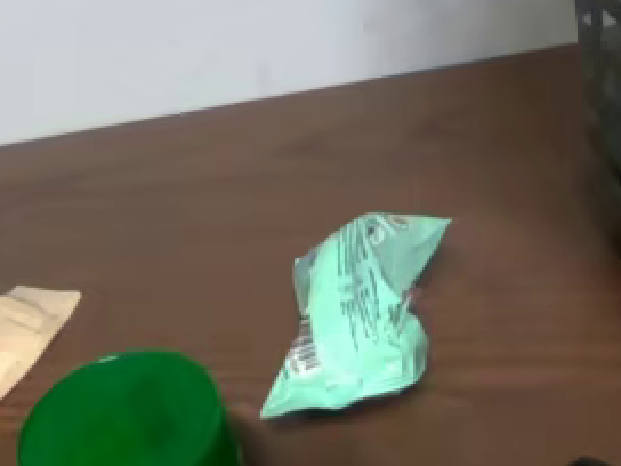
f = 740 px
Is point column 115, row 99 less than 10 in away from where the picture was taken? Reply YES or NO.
NO
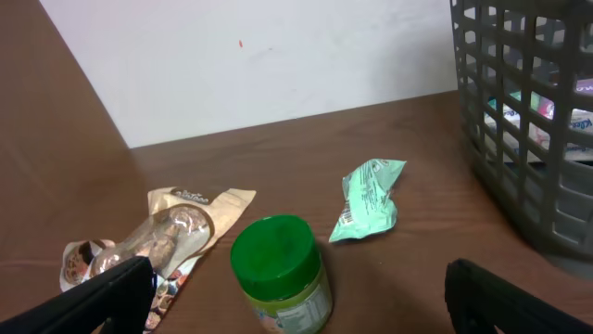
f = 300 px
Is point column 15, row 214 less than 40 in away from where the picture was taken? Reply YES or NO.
YES
